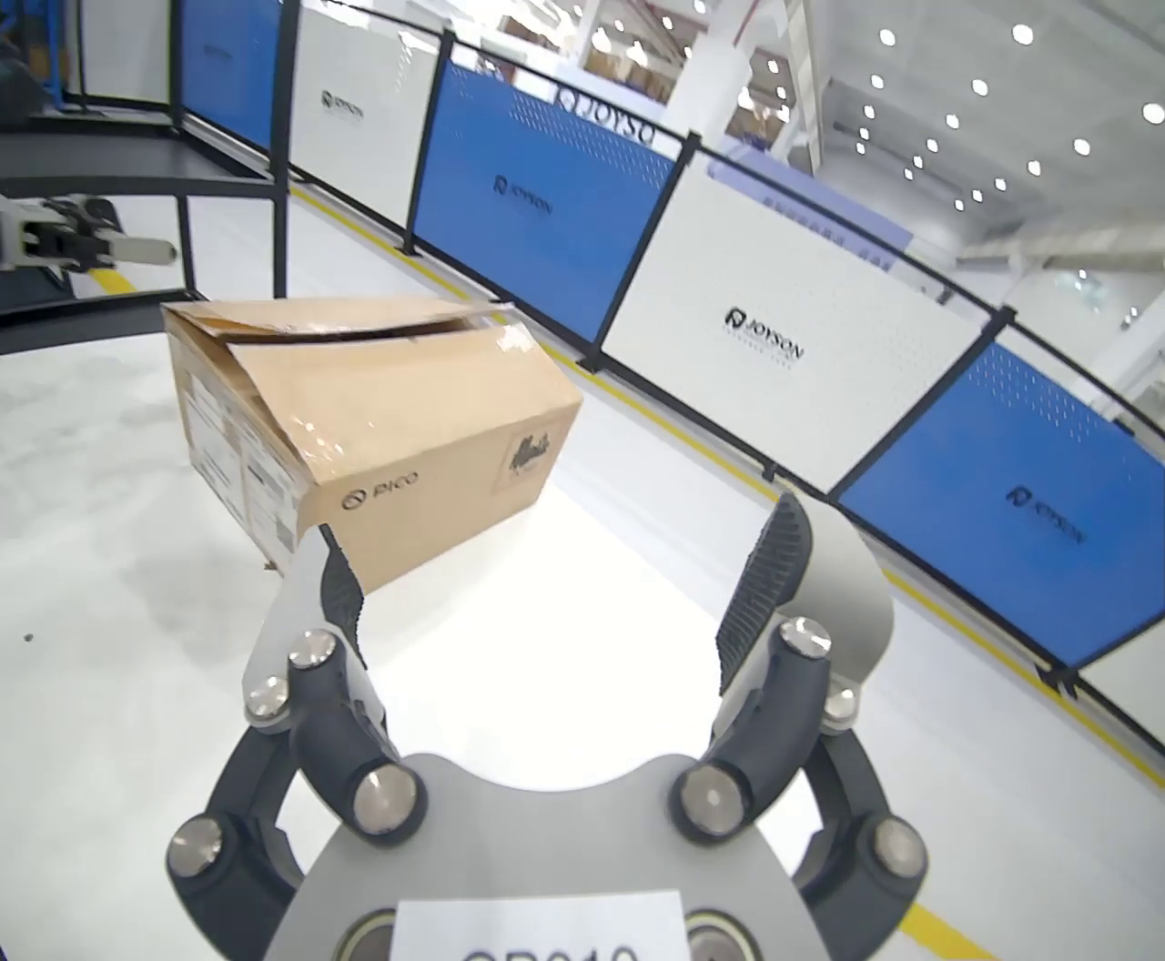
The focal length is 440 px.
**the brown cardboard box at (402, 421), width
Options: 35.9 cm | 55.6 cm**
35.9 cm

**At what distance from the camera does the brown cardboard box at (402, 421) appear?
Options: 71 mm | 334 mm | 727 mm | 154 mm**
334 mm

